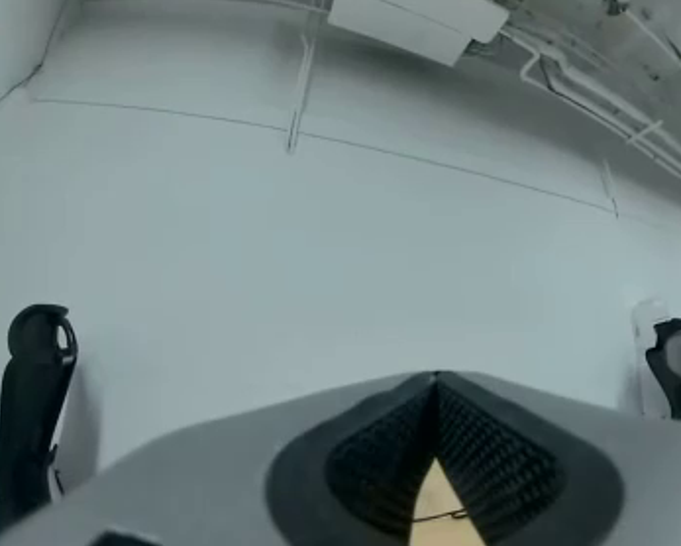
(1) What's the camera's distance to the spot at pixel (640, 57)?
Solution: Maybe 57.4 inches.
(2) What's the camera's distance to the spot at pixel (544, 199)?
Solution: Maybe 62.3 inches.
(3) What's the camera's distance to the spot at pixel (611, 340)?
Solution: Maybe 55.7 inches.
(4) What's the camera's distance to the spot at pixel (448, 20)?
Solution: Maybe 47.0 inches.
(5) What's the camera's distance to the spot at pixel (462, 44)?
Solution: Maybe 51.7 inches.
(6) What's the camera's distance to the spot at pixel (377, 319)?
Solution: Maybe 48.7 inches.
